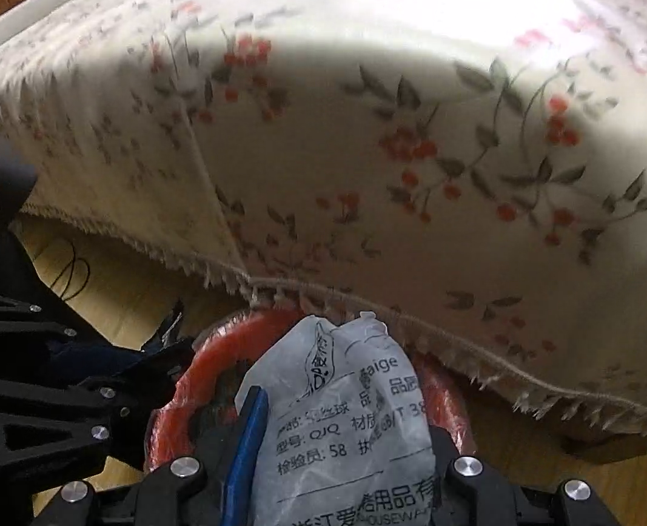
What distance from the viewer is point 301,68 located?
0.161 metres

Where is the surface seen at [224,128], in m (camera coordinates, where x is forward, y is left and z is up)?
(0.210, 0.059, 0.082)

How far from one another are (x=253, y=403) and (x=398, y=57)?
5.70 inches

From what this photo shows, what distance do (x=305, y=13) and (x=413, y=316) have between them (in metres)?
0.214

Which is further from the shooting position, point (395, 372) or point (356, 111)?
point (356, 111)

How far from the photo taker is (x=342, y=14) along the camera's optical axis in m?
0.158

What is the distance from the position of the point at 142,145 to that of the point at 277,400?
0.242m

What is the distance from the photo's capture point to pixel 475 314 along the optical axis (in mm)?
226

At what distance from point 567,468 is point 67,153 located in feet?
2.788

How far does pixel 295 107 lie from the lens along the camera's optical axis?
17.9 centimetres

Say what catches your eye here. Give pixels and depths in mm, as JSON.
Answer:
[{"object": "floral bedspread", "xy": [446, 114], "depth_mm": 144}, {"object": "red bin", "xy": [178, 419], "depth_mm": 334}]

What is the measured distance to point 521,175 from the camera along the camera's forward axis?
144 mm

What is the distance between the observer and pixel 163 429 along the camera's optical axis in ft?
1.040

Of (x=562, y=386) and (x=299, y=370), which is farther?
(x=562, y=386)

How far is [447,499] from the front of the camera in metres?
0.065

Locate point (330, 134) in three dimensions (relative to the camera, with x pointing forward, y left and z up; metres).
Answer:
(0.183, -0.004, 0.065)

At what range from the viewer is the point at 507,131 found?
13.5 cm

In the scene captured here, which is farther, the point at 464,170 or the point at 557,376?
the point at 557,376
